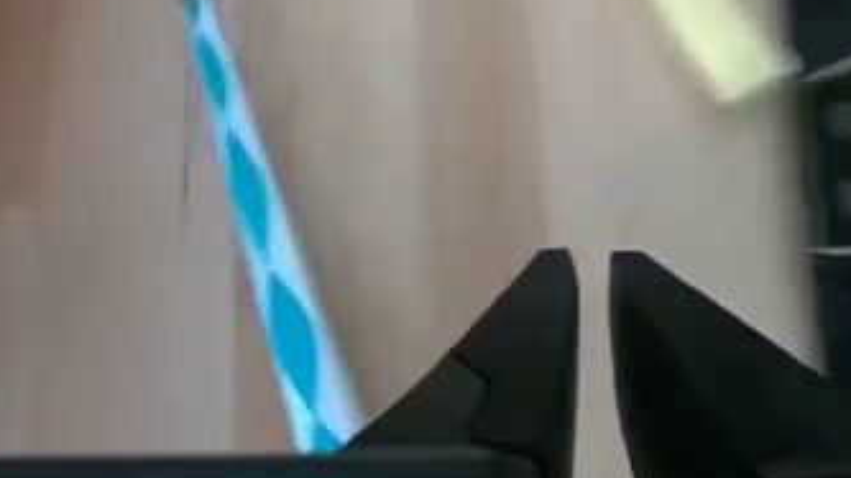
(1) Imagine someone sliding the striped teal handle at pixel (315, 384) over to the yellow-handled knife at pixel (742, 60). Right or left, in the image?
Solution: right
(2) In which vertical direction within the image would the gripper move away from the striped teal handle at pixel (315, 384)?
Solution: up
